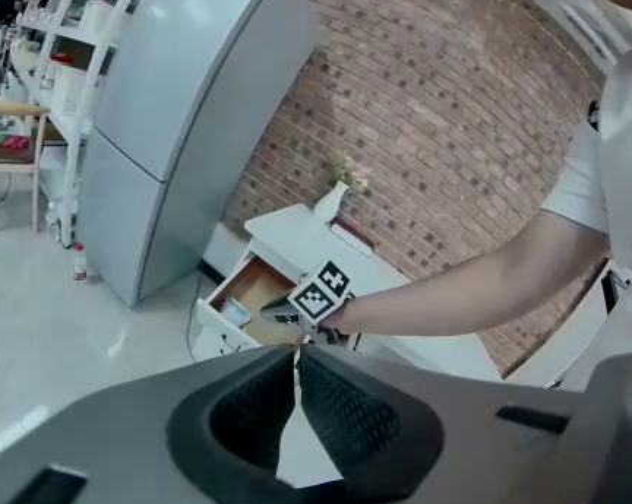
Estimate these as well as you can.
### Taking 20 in as the threshold, is the spot at (138,285) beyond it from the camera?
Options: Yes | No
Yes

### Taking 30 in as the threshold, is the spot at (283,146) beyond it from the camera?
Options: No | Yes
Yes

### Taking 100 in as the threshold, is the spot at (303,171) beyond it from the camera?
Options: Yes | No
No

